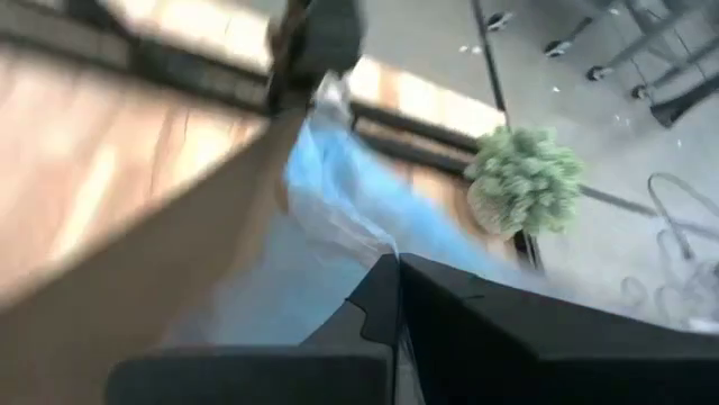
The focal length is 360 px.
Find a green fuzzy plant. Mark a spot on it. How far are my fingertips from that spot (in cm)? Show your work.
Where the fingertips would meet: at (396, 266), depth: about 10.9 cm
Green fuzzy plant: at (525, 170), depth: about 43.1 cm
Ahead = object depth - fingertip depth = 43.1 - 10.9 = 32.2 cm
Right of the fingertips: about 18.5 cm
Down from the fingertips: about -5.9 cm
Distance = sqrt(ahead^2 + right^2 + down^2) = sqrt(32.2^2 + 18.5^2 + (-5.9)^2) = 37.6 cm
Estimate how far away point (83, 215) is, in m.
0.331
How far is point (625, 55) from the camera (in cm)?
272.7
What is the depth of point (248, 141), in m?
0.437
